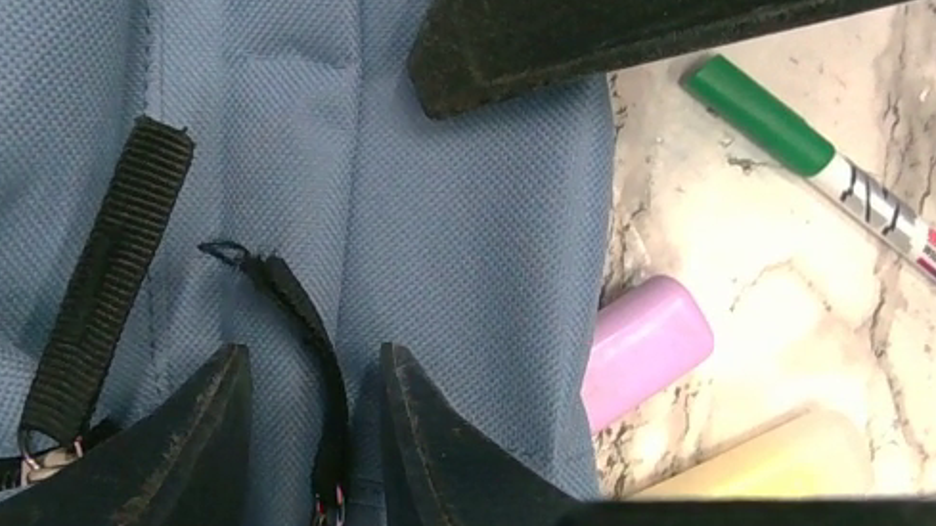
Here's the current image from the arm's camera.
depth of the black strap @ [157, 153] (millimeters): 133
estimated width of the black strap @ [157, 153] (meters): 0.010
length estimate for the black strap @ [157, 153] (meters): 0.051
